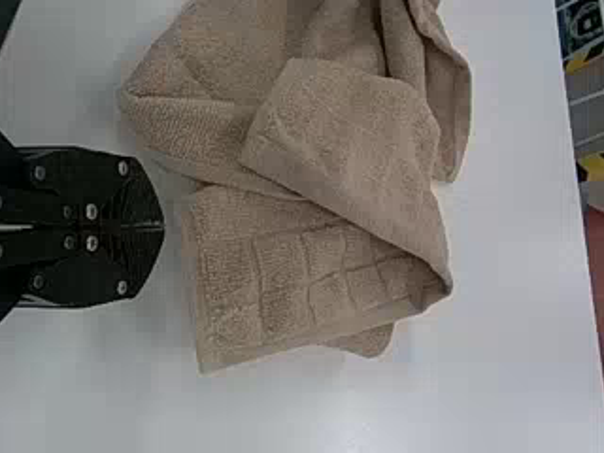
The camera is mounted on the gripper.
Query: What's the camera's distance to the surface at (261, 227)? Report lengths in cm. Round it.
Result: 23 centimetres
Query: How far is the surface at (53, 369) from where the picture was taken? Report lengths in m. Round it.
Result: 0.19 metres
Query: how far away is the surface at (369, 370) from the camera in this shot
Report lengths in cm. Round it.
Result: 29 centimetres
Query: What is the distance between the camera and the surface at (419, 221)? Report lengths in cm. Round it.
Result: 26 centimetres
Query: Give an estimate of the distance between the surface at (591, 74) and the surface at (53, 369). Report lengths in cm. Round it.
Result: 268 centimetres
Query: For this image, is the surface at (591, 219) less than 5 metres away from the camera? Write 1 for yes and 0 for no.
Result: 1
